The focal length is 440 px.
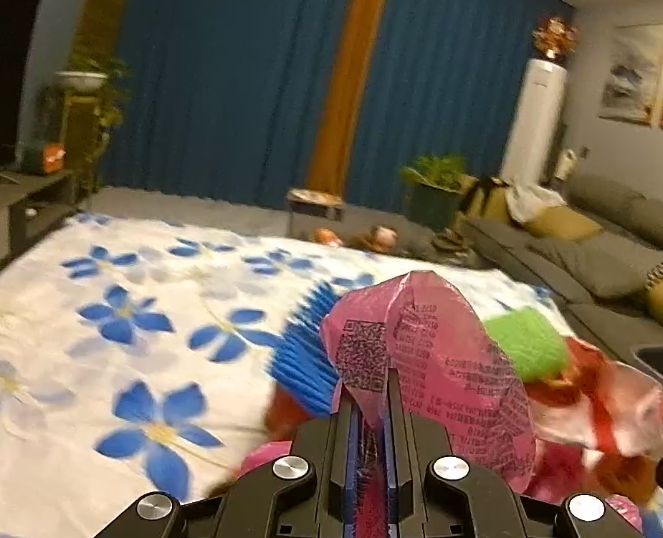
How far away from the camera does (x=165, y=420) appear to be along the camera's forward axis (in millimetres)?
292

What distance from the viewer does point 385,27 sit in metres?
2.98

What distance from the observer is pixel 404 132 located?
10.798 feet

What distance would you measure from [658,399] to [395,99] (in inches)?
129.53

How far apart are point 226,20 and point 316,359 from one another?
3.31 metres

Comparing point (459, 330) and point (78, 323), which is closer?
point (459, 330)

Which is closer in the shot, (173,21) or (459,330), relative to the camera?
(459,330)

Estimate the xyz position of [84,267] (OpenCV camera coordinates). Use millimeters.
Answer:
(-310, -3, 485)

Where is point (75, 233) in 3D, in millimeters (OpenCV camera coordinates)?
(-387, -54, 576)

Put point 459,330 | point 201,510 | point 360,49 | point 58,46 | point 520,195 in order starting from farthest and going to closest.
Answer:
point 360,49 > point 520,195 > point 58,46 > point 459,330 > point 201,510

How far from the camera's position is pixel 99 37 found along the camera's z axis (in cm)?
241.5

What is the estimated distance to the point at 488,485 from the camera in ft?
0.23

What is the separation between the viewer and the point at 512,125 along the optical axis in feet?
10.92

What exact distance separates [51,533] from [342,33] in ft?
11.15

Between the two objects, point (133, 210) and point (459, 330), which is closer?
point (459, 330)

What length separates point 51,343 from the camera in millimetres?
337

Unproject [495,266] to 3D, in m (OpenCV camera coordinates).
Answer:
(0.890, -0.018, 2.261)

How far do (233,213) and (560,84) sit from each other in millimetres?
2737

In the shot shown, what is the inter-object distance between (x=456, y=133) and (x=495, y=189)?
30.09 inches

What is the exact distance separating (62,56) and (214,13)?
4.235 ft

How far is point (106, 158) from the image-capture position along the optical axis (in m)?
3.06

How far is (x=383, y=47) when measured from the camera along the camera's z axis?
9.958 ft

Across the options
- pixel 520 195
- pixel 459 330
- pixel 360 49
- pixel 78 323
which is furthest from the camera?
pixel 360 49
